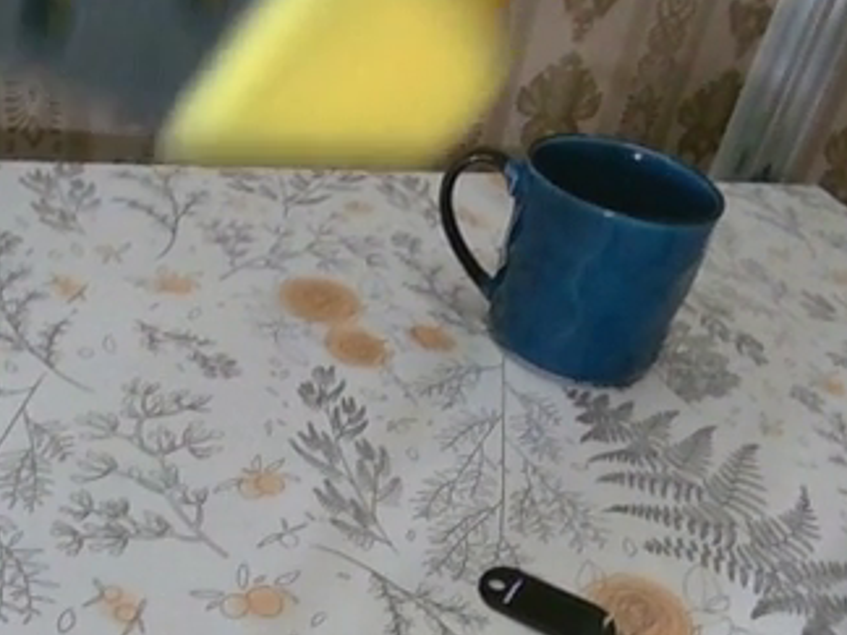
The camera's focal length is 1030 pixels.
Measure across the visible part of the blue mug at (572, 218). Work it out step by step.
Real size ≈ 11.1 cm
Edge pixels: (510, 352), (610, 139)
Apparent size = √((610 − 510)² + (352 − 139)²) = 235 px
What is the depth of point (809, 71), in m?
0.744
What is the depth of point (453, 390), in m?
0.442
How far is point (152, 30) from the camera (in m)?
0.100
